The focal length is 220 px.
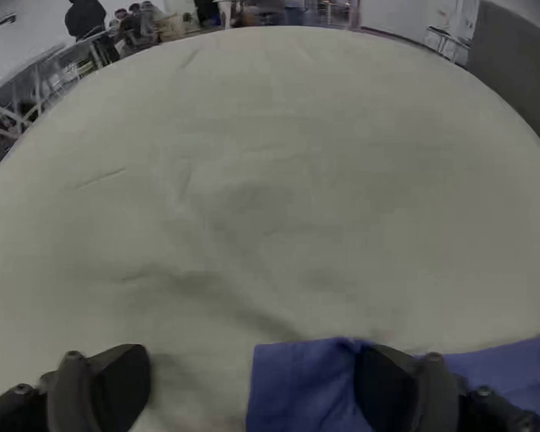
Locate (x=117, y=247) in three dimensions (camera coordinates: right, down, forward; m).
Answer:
(-0.116, 0.021, 0.136)

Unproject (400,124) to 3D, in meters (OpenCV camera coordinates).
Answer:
(0.139, -0.101, 0.196)

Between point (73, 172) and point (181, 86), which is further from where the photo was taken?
point (181, 86)

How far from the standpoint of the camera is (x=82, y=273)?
129 mm

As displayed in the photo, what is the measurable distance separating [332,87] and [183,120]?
0.179 meters

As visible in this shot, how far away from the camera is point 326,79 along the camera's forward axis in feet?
0.817

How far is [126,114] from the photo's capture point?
225 mm

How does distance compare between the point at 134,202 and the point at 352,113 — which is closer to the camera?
the point at 134,202

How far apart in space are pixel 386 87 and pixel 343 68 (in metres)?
0.070

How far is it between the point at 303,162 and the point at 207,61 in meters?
0.282

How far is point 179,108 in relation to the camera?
21.5 centimetres

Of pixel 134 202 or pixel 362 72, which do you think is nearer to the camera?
pixel 134 202

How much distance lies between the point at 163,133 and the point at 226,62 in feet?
0.630

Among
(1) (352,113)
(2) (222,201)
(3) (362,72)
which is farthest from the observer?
(3) (362,72)

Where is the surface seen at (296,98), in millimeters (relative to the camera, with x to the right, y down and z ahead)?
(31, -128, 214)

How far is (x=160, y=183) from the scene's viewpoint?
0.155 metres

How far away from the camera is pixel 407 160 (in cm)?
17.2

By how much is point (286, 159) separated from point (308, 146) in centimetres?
2.3

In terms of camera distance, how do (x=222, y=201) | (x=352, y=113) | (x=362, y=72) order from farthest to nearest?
(x=362, y=72) → (x=352, y=113) → (x=222, y=201)

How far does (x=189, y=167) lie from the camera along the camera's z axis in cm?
16.1

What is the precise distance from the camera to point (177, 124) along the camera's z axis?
0.194 metres

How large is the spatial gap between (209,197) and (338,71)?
275mm

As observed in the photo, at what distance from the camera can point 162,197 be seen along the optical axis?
15.2 centimetres
